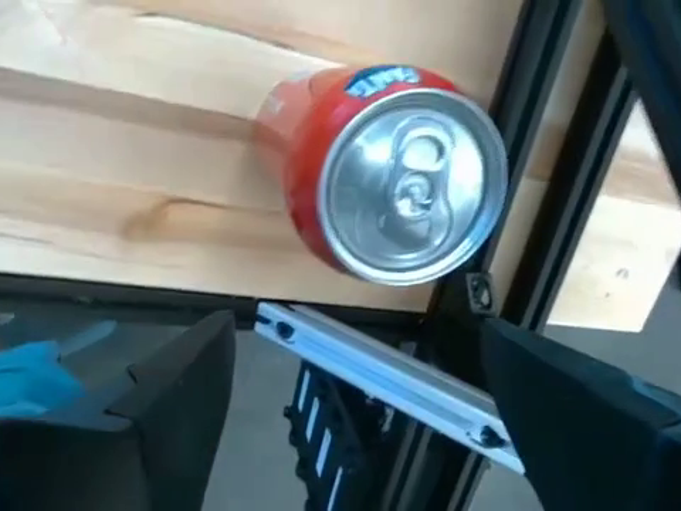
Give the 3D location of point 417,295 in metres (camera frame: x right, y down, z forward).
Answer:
(0.047, 0.025, 0.281)

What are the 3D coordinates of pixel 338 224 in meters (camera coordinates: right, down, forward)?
(-0.001, -0.008, 0.121)

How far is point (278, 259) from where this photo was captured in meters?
0.251

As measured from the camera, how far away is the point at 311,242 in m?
0.128

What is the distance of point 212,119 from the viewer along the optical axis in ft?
0.711

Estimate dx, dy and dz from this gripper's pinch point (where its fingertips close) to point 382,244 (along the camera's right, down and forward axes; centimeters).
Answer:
(0.4, -2.1, 1.4)

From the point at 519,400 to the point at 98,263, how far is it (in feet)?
0.687

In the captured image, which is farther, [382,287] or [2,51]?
[382,287]

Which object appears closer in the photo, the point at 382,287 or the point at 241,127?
the point at 241,127

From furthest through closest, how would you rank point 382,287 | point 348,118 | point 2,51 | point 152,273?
point 382,287
point 152,273
point 2,51
point 348,118

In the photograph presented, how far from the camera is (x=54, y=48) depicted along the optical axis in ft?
0.623

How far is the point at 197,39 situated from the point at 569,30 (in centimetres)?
18.0

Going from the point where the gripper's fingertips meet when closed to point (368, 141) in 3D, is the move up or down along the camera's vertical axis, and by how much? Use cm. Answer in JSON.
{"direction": "up", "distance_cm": 4.7}

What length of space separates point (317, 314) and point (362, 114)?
0.162 m

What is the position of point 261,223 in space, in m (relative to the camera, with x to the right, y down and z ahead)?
(-0.042, -0.017, 0.241)

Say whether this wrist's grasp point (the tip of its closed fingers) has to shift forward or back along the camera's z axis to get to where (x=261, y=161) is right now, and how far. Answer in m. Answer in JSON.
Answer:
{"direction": "forward", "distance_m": 0.119}

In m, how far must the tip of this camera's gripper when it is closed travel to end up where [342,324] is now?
0.164

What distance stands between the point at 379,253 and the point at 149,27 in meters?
0.155

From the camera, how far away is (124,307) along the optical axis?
0.238 meters

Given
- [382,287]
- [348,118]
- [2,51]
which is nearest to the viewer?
[348,118]

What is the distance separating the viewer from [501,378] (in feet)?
0.323

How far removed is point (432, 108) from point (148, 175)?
0.506 ft

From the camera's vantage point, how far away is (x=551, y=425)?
0.082 metres

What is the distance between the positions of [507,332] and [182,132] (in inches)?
7.02

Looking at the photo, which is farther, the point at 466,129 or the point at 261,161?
the point at 261,161

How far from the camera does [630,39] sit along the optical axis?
170 mm

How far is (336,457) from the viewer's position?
0.364 m
